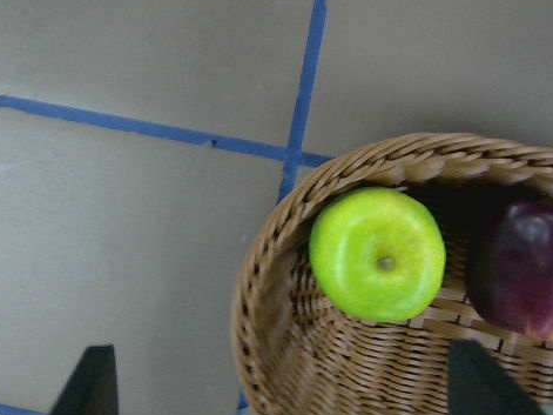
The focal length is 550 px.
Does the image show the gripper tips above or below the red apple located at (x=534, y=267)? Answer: The gripper tips appear below the red apple located at (x=534, y=267) in the image.
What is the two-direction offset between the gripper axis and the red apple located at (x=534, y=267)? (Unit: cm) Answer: It's 15.7cm right and 2.1cm down in the gripper's frame.
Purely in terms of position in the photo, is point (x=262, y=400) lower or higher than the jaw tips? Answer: In the photo, point (x=262, y=400) appears lower than the jaw tips.
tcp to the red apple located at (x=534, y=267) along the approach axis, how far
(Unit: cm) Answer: It's 15.1cm.
